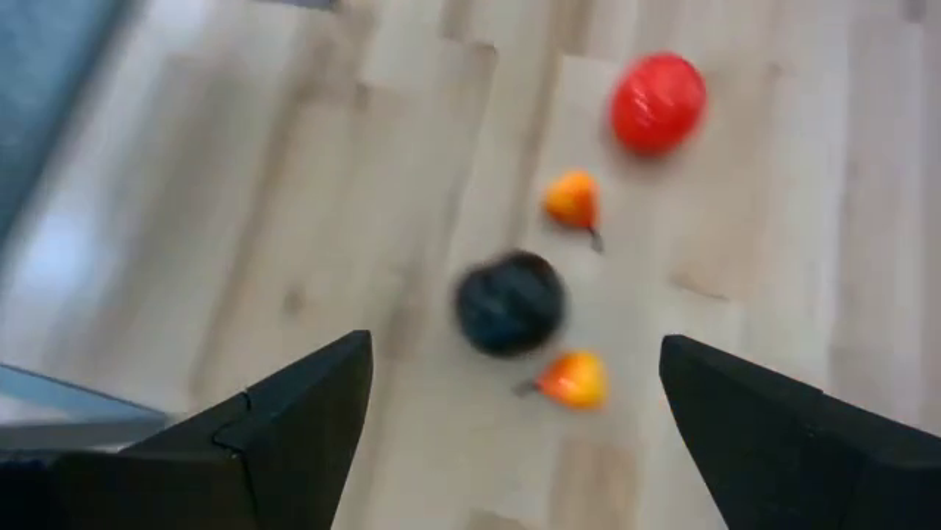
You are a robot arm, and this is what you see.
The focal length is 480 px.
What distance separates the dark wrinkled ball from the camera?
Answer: Depth: 222 mm.
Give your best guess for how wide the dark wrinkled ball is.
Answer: Maybe 54 mm.
